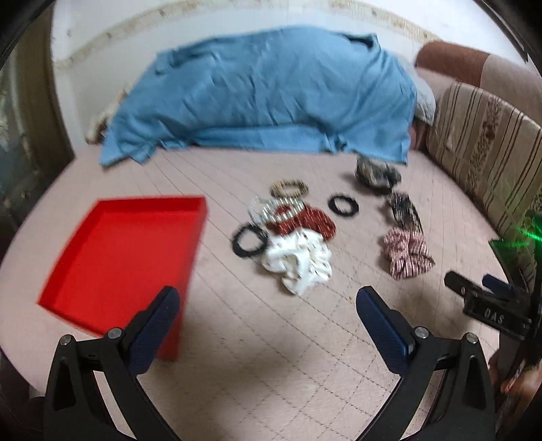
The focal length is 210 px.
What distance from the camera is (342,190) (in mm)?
387

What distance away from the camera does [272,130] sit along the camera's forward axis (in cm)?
51.3

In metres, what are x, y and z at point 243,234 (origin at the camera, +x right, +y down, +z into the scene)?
(-0.038, 0.011, 0.300)

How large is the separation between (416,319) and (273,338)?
0.184m

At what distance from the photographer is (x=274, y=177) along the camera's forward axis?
1.337 ft

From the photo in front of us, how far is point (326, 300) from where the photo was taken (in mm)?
228

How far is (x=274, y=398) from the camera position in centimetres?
14.6

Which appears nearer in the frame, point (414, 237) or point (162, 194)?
point (414, 237)

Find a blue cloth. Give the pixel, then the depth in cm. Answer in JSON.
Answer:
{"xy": [264, 95], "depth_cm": 45.8}

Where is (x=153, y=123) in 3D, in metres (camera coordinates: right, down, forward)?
(-0.333, -0.299, 0.480)

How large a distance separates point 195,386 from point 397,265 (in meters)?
0.281

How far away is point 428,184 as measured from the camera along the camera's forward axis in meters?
0.423

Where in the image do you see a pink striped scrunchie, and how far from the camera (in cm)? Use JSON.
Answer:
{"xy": [406, 251], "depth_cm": 24.6}

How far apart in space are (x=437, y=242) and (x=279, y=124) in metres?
0.469

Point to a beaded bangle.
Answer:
(290, 188)

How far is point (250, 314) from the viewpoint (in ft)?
0.700

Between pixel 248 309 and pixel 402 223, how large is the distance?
0.927 ft

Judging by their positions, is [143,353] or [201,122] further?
[201,122]

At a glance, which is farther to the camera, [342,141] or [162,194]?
[342,141]

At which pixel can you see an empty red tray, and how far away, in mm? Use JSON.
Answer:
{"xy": [115, 251], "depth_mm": 256}

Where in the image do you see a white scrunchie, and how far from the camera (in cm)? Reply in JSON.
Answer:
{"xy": [298, 263], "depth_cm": 20.9}

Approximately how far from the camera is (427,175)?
456 millimetres
